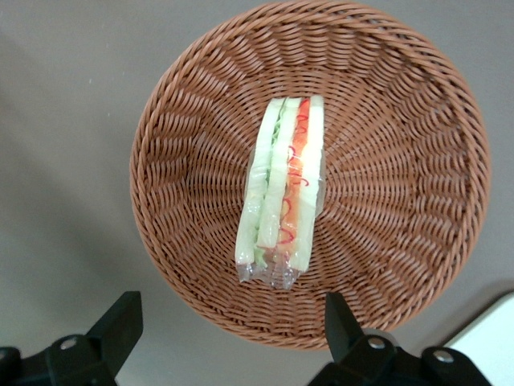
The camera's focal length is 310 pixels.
What's the left-right, up-down, front-back correction to get the jaws on the round reddish-brown basket at (385, 201)?
right by 13.0 cm, up by 2.7 cm, forward by 13.0 cm
what move, relative to the hand itself, reaches the sandwich at (281, 193)
right by 2.7 cm, up by 4.7 cm, forward by 5.3 cm
Measured only along the gripper's pointing direction, how far away from the fingertips is the cream tray at (491, 337)?
around 14.0 cm
How much up or down, in gripper terms, separates the jaws' aim from the cream tray at (491, 337)?
down by 11.8 cm
how far left or right do the fingers have to go to be in line with the cream tray at (491, 337)
right by 25.5 cm
